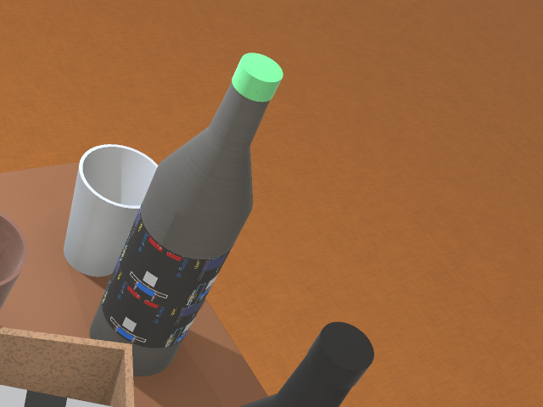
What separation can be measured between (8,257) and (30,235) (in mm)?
128

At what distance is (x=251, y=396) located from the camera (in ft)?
2.73

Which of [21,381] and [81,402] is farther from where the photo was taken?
[21,381]

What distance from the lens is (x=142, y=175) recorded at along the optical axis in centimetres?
85.0

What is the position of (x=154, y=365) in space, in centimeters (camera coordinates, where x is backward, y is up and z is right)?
(-79.8, -13.4, -9.6)

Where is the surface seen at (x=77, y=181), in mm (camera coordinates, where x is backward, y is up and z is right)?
(-804, 18, -161)

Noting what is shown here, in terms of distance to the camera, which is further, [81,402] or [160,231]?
[160,231]

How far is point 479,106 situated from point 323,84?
499 millimetres

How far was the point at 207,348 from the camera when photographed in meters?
0.85

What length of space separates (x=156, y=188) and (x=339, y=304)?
1.25m

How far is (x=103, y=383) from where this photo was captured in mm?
748

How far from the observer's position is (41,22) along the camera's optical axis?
7.136 feet

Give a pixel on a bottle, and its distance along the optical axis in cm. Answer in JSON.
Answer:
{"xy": [187, 226], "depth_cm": 68.6}

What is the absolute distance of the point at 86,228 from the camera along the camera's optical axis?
0.82m

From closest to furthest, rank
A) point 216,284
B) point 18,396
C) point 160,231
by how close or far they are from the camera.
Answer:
point 18,396
point 160,231
point 216,284

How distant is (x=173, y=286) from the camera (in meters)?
0.73

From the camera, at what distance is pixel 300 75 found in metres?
2.43

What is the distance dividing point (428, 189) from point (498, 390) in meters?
0.57
